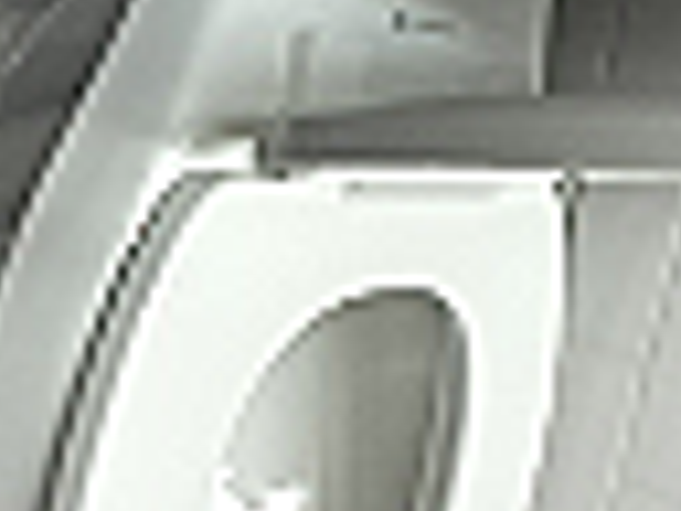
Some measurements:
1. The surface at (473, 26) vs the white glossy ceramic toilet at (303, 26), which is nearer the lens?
white glossy ceramic toilet at (303, 26)
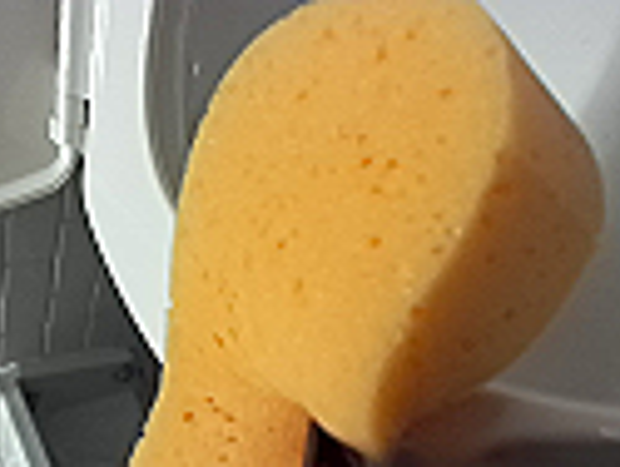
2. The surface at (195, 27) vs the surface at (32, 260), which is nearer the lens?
surface at (195, 27)
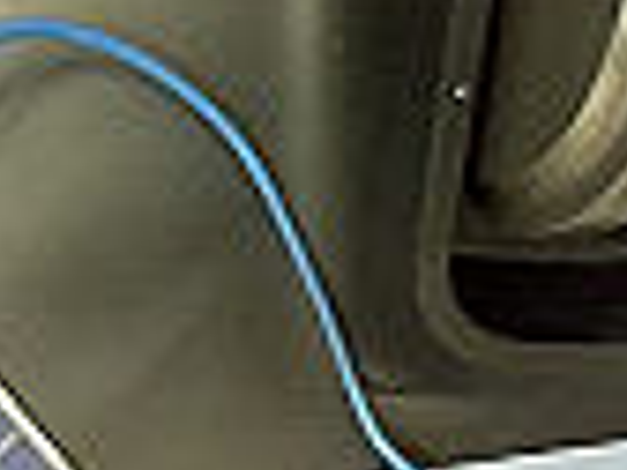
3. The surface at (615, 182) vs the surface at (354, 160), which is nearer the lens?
surface at (615, 182)
